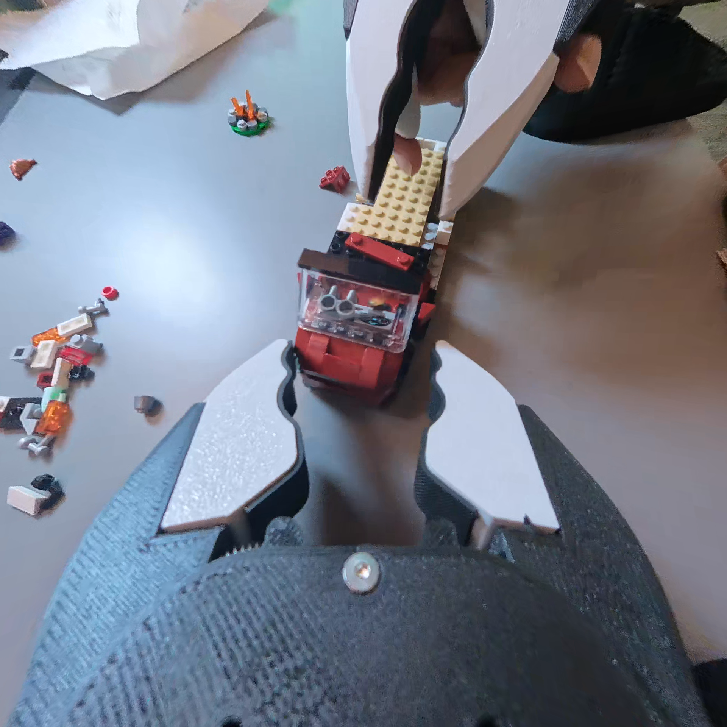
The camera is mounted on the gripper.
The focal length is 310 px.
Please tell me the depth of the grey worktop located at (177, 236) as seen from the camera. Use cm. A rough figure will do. 21 cm or so.
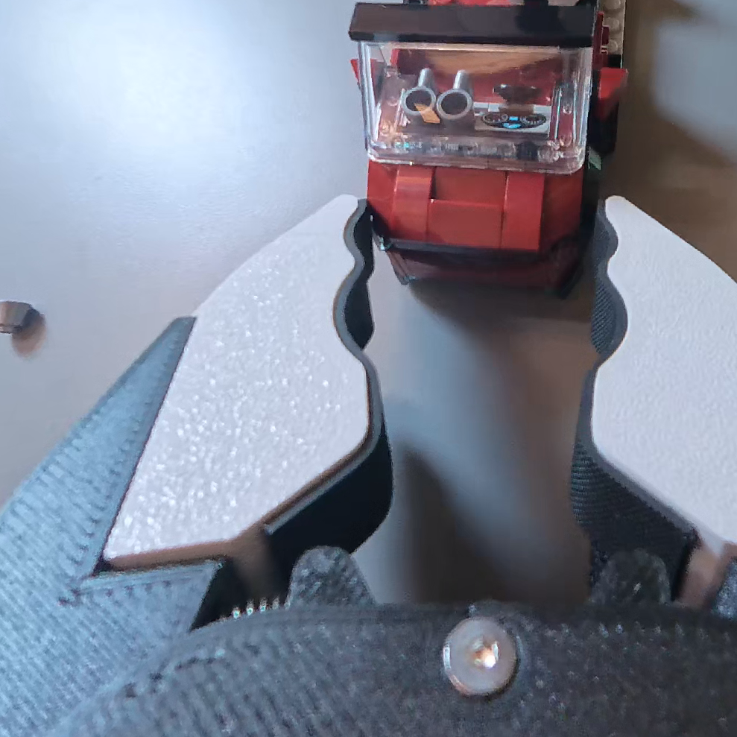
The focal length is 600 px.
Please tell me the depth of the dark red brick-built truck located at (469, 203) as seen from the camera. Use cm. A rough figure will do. 12 cm or so.
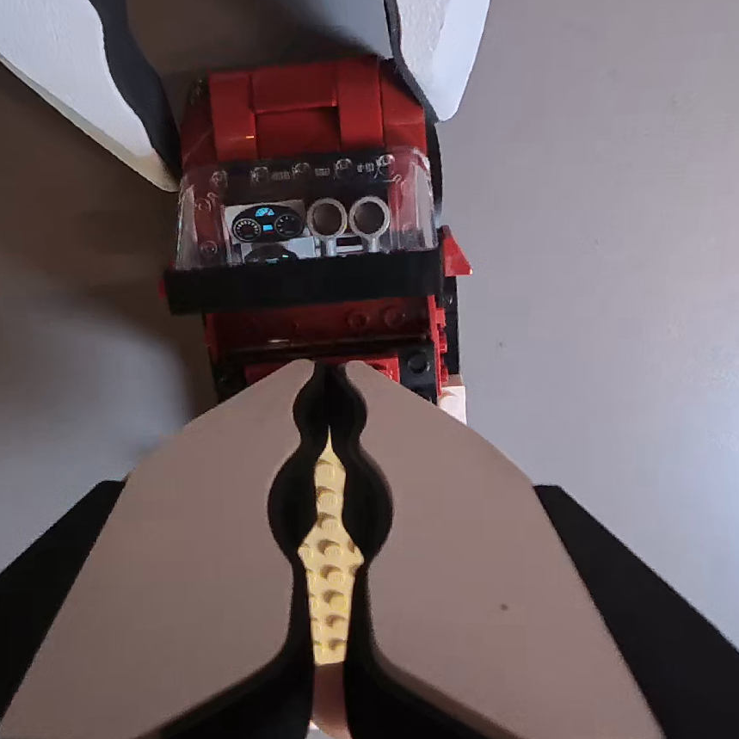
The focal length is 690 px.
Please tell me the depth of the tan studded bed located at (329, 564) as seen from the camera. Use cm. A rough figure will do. 17 cm or so.
